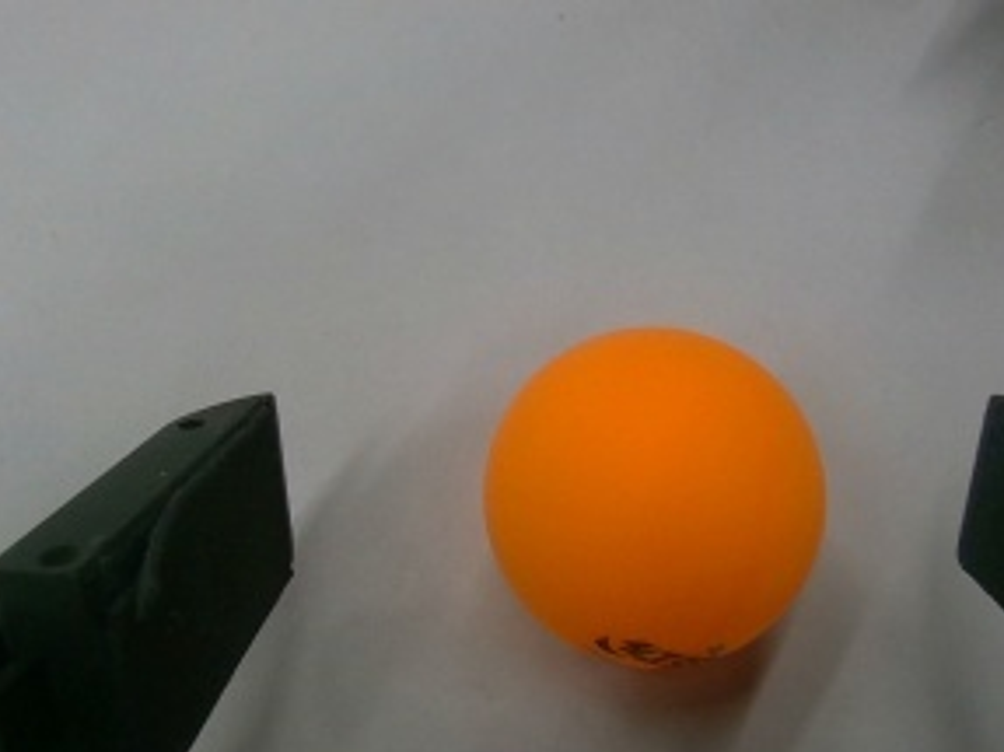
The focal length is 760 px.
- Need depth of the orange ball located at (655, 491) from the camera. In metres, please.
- ~0.075 m
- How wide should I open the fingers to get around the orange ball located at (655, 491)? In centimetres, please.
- ~3.7 cm
